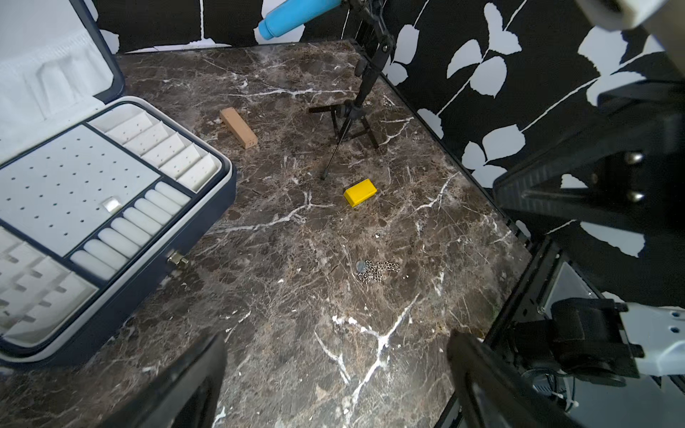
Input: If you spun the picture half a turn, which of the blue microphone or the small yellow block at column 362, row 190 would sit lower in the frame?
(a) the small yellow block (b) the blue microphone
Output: (b) the blue microphone
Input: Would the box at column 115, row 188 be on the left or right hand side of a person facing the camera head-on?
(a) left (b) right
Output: (b) right
